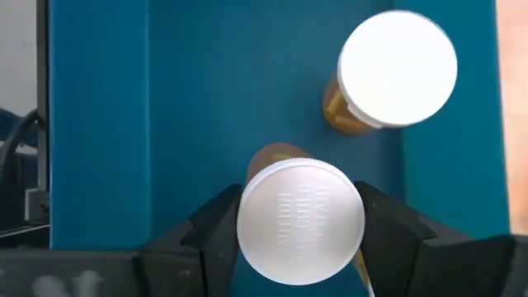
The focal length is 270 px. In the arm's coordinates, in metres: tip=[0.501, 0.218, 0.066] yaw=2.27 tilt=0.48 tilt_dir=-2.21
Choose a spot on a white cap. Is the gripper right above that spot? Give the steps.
White cap: pixel (301, 220)
Where the gripper would land: (291, 194)
Gap right in the picture ≈ 0.004 m
Gap up in the picture ≈ -0.007 m
Picture right, in the arm's axes = (cos(yaw), sin(yaw)) = (cos(2.27), sin(2.27)) = (-0.644, 0.765)
Picture up, in the arm's axes = (-sin(yaw), cos(yaw)) = (-0.765, -0.644)
Move = gap right * picture right + gap up * picture up = 0.004 * (-0.644, 0.765) + (-0.007) * (-0.765, -0.644) = (0.003, 0.008) m
Target = tip + move = (0.501, 0.218) + (0.003, 0.008) = (0.504, 0.226) m
Length of the move = sqrt(0.003^2 + 0.008^2) = 0.009 m
Lined up (within 0.02 m)? 0.009 < 0.02, so yes
